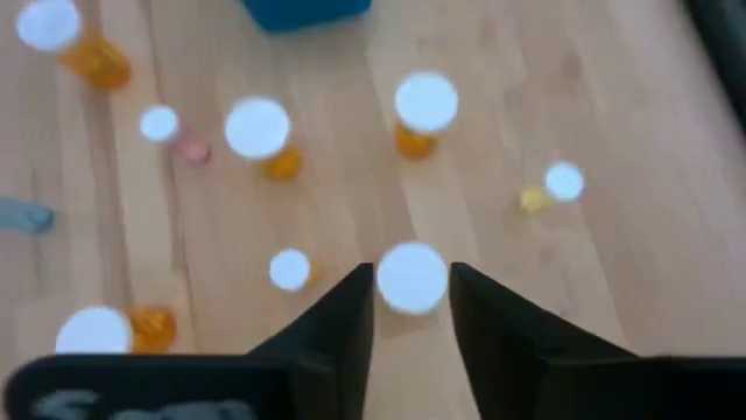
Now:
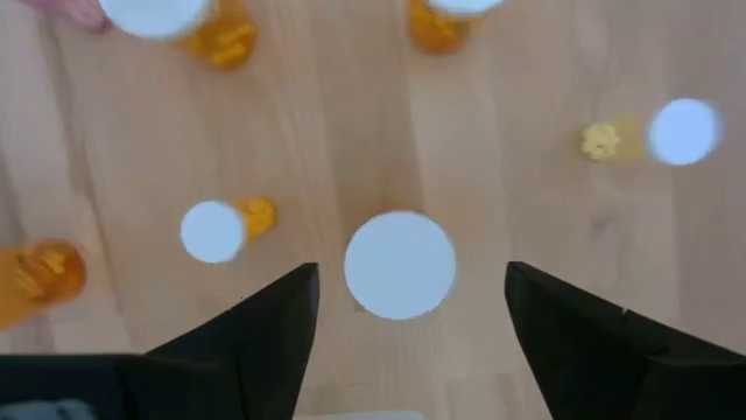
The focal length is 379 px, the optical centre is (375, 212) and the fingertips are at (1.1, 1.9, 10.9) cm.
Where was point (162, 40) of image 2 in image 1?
[256, 159]
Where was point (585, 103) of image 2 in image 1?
[516, 180]
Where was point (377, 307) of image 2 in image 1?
[400, 303]
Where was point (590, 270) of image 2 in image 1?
[546, 288]
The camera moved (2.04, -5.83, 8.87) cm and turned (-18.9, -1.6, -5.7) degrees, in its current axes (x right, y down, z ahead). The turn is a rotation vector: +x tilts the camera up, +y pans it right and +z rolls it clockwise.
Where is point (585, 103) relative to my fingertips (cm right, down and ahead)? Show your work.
Same point in image 1: (516, 180)
Lens distortion: small
Corrected for the turn = (516, 180) rotated by (18.9, 1.6, 5.7) degrees = (550, 61)
Disparity in y = 61 − 103 = -42 px
Pixels from centre = 61 − 212 = -151 px
Depth = (focal length × move down − pixels from centre × move ahead) / disparity = (379 × (-5.83) − (-151) × 8.87) / (-42) = (-2209.57 − (-1339.37)) / (-42) = -870.2 / (-42) = 20.7 cm
Right of the camera = (x − centre x) × depth / focal length = (585 − 375) × 20.7 / 379 = 11.5 cm
Down from the camera = (y − centre y) × depth / focal length = (103 − 212) × 20.7 / 379 = -6.0 cm
From the fingertips = (right, down, depth) − fingertips = (11.5, -6.0, 20.7) − (1.1, 1.9, 10.9) = (10.4, -7.9, 9.8) cm
Between the fingers? no
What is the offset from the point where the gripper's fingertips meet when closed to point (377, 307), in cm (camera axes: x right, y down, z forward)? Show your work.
Same point in image 1: (400, 303)
Lens distortion: small
Corrected for the turn = (400, 303) rotated by (18.9, 1.6, 5.7) degrees = (407, 179)
Disparity in y = 179 − 307 = -128 px
Pixels from centre = 179 − 212 = -33 px
Depth = (focal length × move down − pixels from centre × move ahead) / disparity = (379 × (-5.83) − (-33) × 8.87) / (-128) = (-2209.57 − (-292.71)) / (-128) = -1916.86 / (-128) = 15.0 cm
Right of the camera = (x − centre x) × depth / focal length = (377 − 375) × 15.0 / 379 = 0.1 cm
Down from the camera = (y − centre y) × depth / focal length = (307 − 212) × 15.0 / 379 = 3.8 cm
From the fingertips = (right, down, depth) − fingertips = (0.1, 3.8, 15.0) − (1.1, 1.9, 10.9) = (-1.0, 1.9, 4.1) cm
Between the fingers? no
